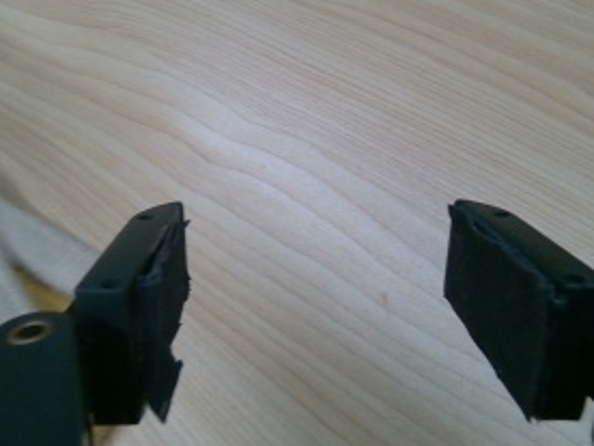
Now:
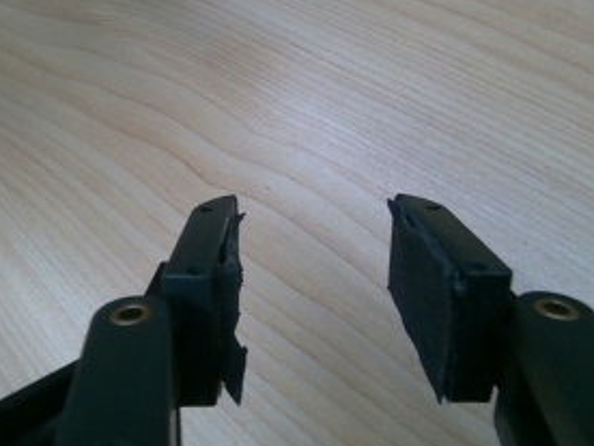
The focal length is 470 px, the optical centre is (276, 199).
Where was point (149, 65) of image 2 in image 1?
[153, 65]
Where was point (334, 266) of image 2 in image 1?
[320, 227]
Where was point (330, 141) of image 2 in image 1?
[314, 129]
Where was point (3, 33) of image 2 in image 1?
[13, 33]
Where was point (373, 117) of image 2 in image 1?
[350, 111]
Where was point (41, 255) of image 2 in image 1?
[56, 222]
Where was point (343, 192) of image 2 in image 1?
[326, 169]
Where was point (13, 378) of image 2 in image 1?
hidden
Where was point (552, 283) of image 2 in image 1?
hidden
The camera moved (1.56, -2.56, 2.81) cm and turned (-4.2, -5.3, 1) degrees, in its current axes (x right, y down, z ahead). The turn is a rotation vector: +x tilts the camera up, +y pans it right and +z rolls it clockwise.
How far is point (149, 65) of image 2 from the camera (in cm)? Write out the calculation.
Match in image 1: (153, 65)
Lens distortion: small
Corrected for the turn = (153, 65) rotated by (4.2, 5.3, -1) degrees = (194, 32)
Shift in x = 194 − 149 = 45 px
Pixels from centre = 194 − 276 = -82 px
Depth = (focal length × move right − pixels from centre × move ahead) ÷ shift = (470 × 1.56 − (-82) × 2.81) ÷ 45 = (733.2 − (-230.42)) ÷ 45 = 963.62 ÷ 45 = 21.4 cm
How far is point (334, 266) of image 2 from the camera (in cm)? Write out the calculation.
Match in image 1: (320, 227)
Lens distortion: small
Corrected for the turn = (320, 227) rotated by (4.2, 5.3, -1) degrees = (364, 191)
Shift in y = 191 − 266 = -75 px
Pixels from centre = 191 − 199 = -8 px
Depth = (focal length × move down − pixels from centre × move ahead) ÷ shift = (470 × (-2.56) − (-8) × 2.81) ÷ (-75) = (-1203.2 − (-22.48)) ÷ (-75) = -1180.72 ÷ (-75) = 15.7 cm
